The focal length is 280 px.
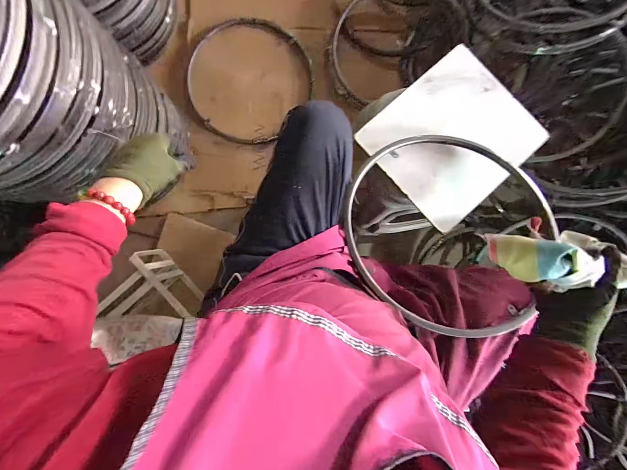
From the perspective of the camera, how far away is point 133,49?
2.558 ft

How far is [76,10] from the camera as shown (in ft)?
1.401

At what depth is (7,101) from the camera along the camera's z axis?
0.339 m

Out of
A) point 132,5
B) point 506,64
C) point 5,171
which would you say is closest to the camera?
point 5,171

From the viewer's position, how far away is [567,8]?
0.773 metres

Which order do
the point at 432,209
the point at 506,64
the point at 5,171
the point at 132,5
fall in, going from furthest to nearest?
the point at 506,64
the point at 132,5
the point at 432,209
the point at 5,171

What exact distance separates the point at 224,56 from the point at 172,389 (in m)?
0.938

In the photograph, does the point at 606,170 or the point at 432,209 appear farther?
the point at 606,170

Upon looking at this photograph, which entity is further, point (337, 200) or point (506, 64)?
point (506, 64)

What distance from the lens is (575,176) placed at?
81.3 cm

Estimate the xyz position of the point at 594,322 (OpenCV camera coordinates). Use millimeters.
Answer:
(337, 105, 333)

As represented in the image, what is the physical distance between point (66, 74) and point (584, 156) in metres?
1.189

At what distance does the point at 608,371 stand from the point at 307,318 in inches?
34.66

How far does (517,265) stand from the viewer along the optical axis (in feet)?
1.146

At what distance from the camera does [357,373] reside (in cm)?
21.4

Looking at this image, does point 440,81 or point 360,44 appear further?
point 360,44

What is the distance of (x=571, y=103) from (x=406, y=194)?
71.8 cm

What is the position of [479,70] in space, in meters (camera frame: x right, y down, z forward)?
(0.376, -0.373, 0.628)

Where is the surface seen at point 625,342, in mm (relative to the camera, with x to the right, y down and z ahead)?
(933, 320, 829)

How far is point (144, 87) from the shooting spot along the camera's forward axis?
0.619 meters

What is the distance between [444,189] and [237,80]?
696 millimetres

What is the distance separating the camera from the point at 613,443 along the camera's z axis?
725mm

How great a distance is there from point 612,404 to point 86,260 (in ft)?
3.772
